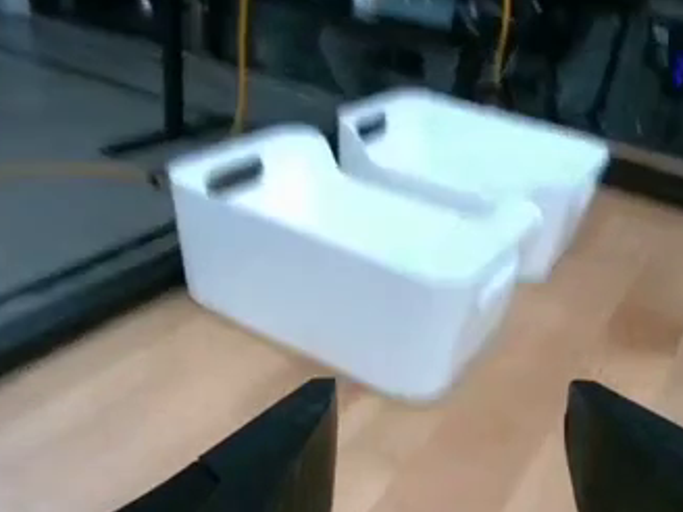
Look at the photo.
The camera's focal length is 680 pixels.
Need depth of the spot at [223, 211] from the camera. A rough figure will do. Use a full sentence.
From the viewpoint of this photo, the spot at [223, 211] is 368 millimetres away.

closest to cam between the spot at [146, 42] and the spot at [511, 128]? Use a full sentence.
When the spot at [146, 42] and the spot at [511, 128] are compared by distance to the camera, the closer is the spot at [511, 128].

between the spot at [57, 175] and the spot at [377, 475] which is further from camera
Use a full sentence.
Ranking the spot at [57, 175] and the spot at [377, 475] by depth, the farther comes out as the spot at [57, 175].

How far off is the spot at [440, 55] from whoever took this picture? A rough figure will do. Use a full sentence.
The distance between the lens and the spot at [440, 55] is 2110 millimetres.

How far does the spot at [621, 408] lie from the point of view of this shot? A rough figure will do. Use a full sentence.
The spot at [621, 408] has a depth from the camera of 89 millimetres.

